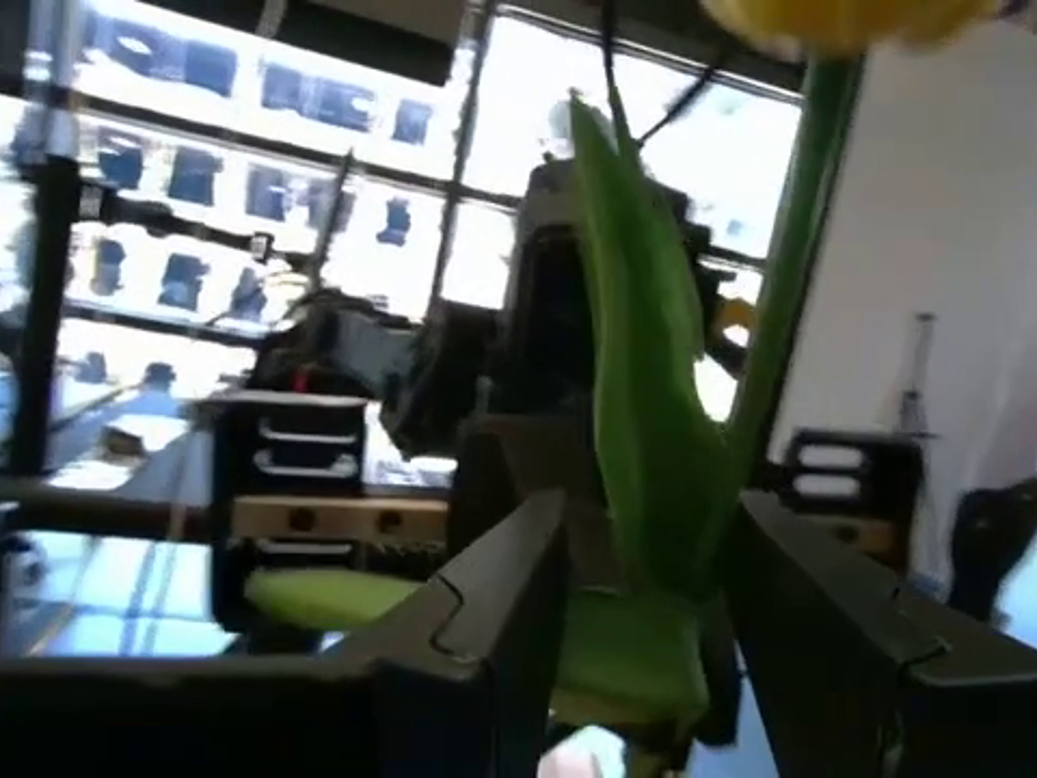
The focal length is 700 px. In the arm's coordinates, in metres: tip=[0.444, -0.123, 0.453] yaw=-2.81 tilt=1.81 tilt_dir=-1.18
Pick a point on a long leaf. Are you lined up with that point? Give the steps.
Long leaf: at (653, 498)
Where the gripper would land, going straight down: (613, 682)
Gap right in the picture ~ -0.001 m
Gap up in the picture ~ 0.004 m
Picture right, in the arm's axes = (cos(yaw), sin(yaw)) = (cos(-2.81), sin(-2.81)) = (-0.946, -0.326)
Picture up, in the arm's axes = (-sin(yaw), cos(yaw)) = (0.326, -0.946)
Move = gap right * picture right + gap up * picture up = -0.001 * (-0.946, -0.326) + 0.004 * (0.326, -0.946) = (0.002, -0.003) m
Goal = tip + move = (0.444, -0.123) + (0.002, -0.003) = (0.446, -0.126) m
Distance to move = sqrt(0.002**2 + (-0.003)**2) = 0.004 m
Lined up (within 0.02 m)? 0.004 < 0.02, so yes
